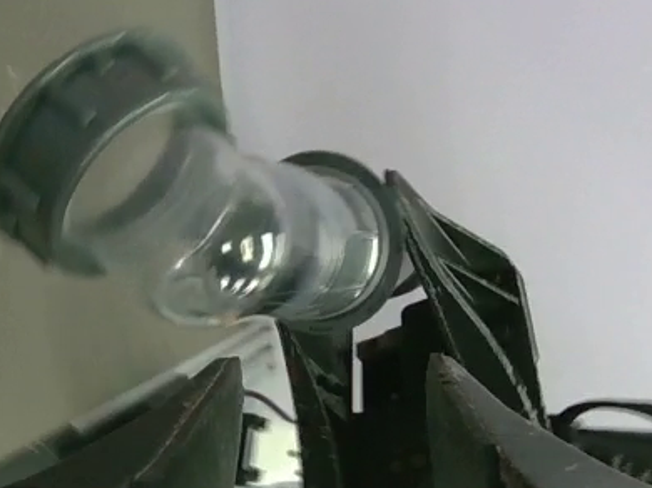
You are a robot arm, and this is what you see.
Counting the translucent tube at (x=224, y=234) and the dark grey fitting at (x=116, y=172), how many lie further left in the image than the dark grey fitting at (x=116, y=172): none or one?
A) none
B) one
A)
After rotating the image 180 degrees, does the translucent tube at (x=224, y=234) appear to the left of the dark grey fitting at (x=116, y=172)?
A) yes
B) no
A)
